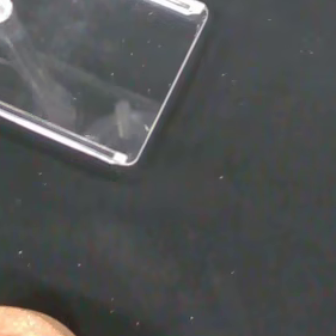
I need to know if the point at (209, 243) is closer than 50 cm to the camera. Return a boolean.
True
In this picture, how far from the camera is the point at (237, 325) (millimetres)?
342 mm, roughly.
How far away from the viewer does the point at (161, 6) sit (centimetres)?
The depth is 38.2 cm.
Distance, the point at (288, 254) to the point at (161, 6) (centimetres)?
I'd say 14.4 cm.
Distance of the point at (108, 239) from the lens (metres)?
Roughly 0.354 m.
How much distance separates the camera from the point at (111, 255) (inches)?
About 13.9 in.
